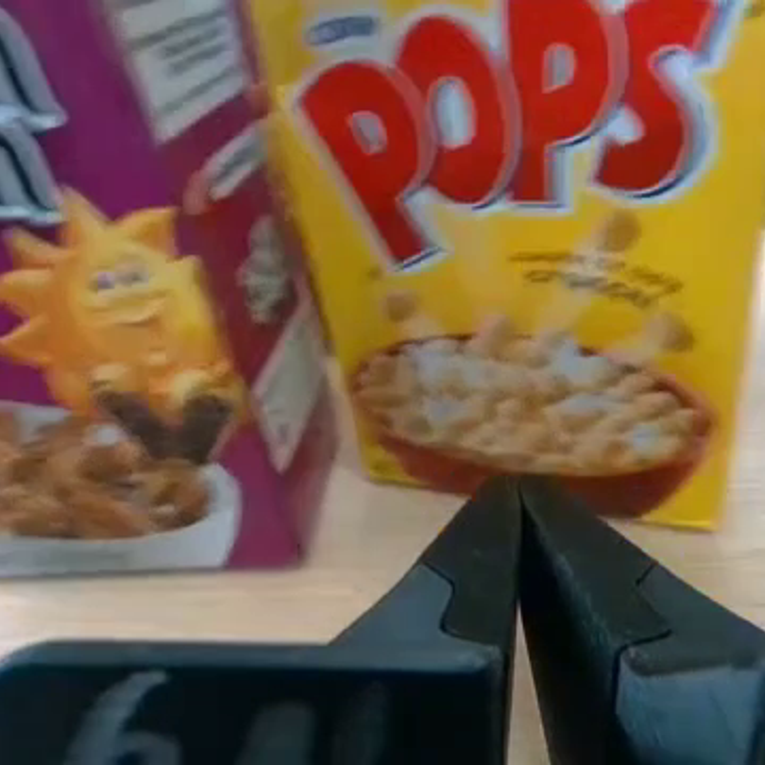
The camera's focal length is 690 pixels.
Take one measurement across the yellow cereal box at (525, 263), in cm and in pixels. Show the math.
Real size ~ 7.0 cm
Edge pixels: (313, 263), (755, 263)
Apparent size = 755 - 313 = 442 px
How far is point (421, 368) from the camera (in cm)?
12.5
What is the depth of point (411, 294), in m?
0.116
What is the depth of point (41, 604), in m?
0.133
